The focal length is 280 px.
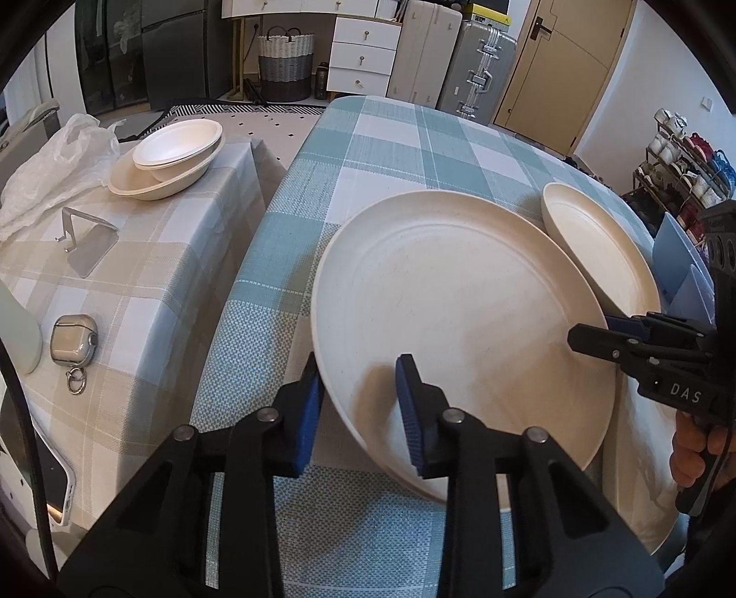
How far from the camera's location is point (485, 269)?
179 mm

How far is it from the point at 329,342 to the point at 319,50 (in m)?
1.888

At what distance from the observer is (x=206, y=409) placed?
10.6 cm

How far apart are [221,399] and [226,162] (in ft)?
1.180

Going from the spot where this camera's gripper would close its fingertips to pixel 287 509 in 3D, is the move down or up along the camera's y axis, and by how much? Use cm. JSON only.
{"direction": "down", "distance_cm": 5.9}

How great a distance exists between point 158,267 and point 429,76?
5.310 ft

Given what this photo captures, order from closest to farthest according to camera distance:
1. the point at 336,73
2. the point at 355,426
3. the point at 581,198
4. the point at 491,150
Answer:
1. the point at 355,426
2. the point at 581,198
3. the point at 491,150
4. the point at 336,73

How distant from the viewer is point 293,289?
152 mm

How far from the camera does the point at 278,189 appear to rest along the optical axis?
0.660 ft

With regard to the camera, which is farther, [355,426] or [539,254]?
[539,254]

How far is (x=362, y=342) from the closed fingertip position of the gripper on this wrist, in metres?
0.009

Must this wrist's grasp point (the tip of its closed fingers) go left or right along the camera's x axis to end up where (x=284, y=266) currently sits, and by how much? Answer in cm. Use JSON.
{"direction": "left", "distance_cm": 4.4}

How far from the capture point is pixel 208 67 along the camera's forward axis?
110.2 centimetres

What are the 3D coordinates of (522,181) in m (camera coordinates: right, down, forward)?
(0.201, -0.132, 0.291)

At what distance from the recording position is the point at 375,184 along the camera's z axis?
22.2cm

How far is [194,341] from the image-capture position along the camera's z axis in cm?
27.9

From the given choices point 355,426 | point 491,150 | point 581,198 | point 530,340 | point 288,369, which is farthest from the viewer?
point 491,150

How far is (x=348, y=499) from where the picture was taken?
95 millimetres

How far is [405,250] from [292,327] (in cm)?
8.3

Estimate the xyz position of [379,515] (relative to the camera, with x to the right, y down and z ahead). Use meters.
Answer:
(0.008, 0.099, 0.092)

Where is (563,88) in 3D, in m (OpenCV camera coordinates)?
(1.639, -1.599, 1.381)

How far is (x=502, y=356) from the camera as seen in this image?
0.147 metres

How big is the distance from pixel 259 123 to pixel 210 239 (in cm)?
118.8

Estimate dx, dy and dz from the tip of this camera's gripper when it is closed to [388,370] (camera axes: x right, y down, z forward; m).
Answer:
(0.014, 0.006, 0.001)

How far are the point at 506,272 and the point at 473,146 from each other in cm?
22.7

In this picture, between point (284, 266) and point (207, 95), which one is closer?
point (284, 266)

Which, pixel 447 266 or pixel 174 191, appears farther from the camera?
pixel 174 191
